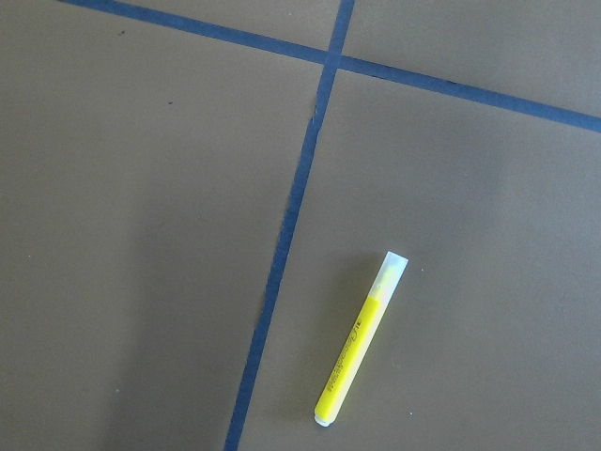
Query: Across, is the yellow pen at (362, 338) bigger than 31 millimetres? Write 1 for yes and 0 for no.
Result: 0
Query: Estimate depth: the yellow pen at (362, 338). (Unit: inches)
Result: The depth is 12.2 inches.
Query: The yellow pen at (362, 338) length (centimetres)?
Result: Around 13.5 centimetres long.
